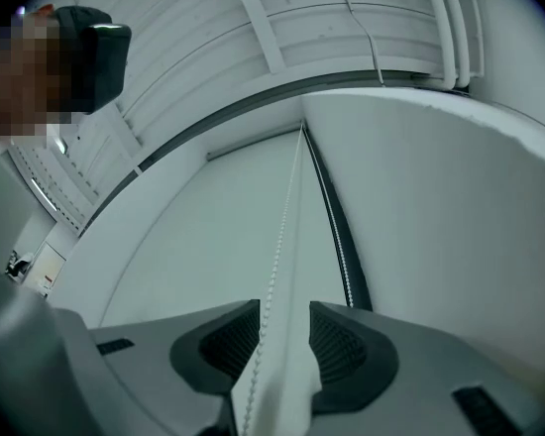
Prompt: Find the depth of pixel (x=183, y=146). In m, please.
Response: Approx. 0.863 m.

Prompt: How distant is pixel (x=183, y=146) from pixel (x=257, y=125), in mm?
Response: Approx. 515 mm.

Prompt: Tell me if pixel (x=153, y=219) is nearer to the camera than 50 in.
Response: Yes.

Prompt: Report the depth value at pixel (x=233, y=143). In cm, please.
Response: Approx. 104.7 cm.

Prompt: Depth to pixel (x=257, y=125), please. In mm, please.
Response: Approx. 970 mm.

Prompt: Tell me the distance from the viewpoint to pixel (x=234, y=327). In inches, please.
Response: Approx. 2.7 in.

